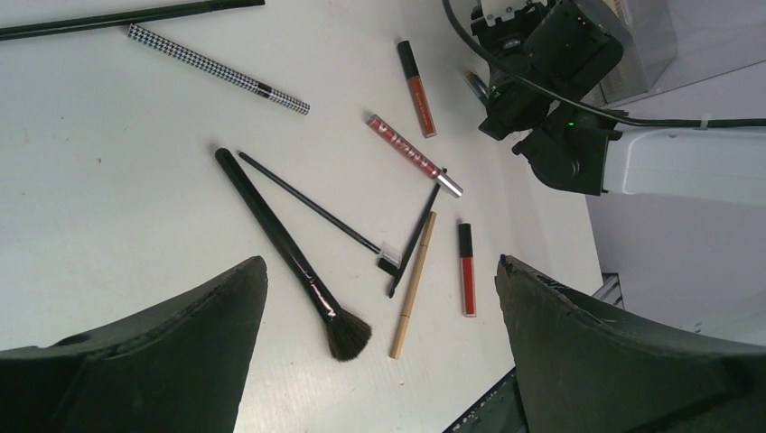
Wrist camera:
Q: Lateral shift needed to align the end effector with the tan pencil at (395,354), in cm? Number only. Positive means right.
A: 1.1
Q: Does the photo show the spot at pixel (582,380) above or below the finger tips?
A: Below
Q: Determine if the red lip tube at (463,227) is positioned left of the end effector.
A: Nope
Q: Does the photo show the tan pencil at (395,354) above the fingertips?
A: Nope
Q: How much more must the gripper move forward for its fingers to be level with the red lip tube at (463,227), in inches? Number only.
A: 7.4
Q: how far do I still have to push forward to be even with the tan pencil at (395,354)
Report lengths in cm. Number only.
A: 4.8
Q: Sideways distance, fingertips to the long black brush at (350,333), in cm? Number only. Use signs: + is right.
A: -2.7
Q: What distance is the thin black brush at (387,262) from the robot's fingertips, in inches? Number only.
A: 8.4
